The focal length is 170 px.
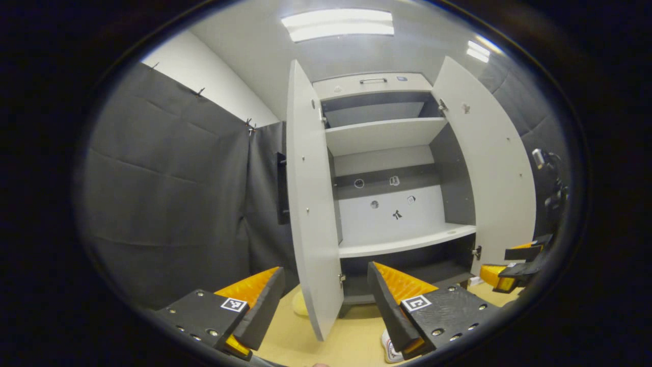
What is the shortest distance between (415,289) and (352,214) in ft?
1.009

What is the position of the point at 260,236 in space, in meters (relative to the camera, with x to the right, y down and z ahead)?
(-0.235, 0.206, 0.528)

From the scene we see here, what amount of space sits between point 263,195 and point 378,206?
40.1cm

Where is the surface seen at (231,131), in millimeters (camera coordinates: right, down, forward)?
(-465, -308, 667)

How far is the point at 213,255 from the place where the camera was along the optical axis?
1.632 ft

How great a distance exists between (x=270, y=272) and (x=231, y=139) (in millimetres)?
742

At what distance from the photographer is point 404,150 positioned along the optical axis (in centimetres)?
38.2

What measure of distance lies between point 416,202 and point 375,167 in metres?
0.146

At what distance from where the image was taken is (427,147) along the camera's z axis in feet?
1.211

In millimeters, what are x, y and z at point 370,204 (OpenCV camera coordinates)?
(107, 49, 382)

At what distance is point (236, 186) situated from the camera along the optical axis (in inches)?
22.99

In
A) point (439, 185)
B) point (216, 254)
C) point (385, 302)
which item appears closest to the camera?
point (385, 302)

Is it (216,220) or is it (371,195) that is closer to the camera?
(371,195)

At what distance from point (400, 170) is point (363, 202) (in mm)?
131

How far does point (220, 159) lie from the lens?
62.5cm

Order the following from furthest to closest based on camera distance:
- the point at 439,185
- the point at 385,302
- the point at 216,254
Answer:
the point at 216,254, the point at 439,185, the point at 385,302

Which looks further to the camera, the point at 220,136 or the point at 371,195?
the point at 220,136

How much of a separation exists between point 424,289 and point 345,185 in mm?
332

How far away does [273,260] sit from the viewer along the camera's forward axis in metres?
0.502

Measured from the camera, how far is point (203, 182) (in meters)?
0.591

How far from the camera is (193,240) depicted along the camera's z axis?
50.6cm

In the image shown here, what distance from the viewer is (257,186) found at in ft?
1.886
